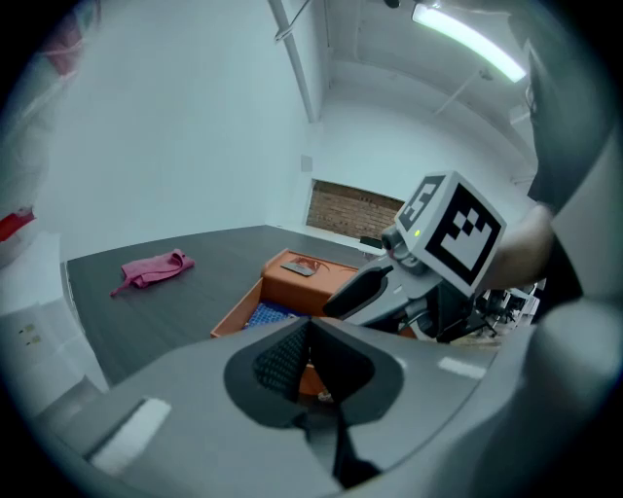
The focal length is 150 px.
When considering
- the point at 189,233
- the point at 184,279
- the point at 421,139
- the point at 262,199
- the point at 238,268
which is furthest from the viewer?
the point at 421,139

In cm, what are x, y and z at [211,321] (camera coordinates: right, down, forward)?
(-13.5, 10.5, 17.4)

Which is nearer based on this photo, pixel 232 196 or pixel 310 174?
pixel 232 196

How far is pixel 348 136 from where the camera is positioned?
5.093 ft

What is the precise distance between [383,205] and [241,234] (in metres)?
1.789

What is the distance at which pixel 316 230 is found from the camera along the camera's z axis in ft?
5.188

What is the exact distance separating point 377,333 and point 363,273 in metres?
0.098

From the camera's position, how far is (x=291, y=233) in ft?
3.353

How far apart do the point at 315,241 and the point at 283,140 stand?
2.822ft

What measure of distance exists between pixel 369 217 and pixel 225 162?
1757 millimetres

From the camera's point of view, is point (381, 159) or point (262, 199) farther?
point (381, 159)

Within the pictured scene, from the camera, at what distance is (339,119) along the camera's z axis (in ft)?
4.964

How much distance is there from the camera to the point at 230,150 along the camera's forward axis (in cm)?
56.4

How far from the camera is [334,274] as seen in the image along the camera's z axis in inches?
10.79

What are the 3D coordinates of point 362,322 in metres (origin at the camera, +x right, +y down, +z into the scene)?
(0.046, 0.062, 0.109)

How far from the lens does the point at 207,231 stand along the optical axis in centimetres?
59.5

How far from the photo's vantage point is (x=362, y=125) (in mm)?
1487

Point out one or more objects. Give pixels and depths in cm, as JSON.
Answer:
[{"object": "tray", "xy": [292, 280], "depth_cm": 21.8}]
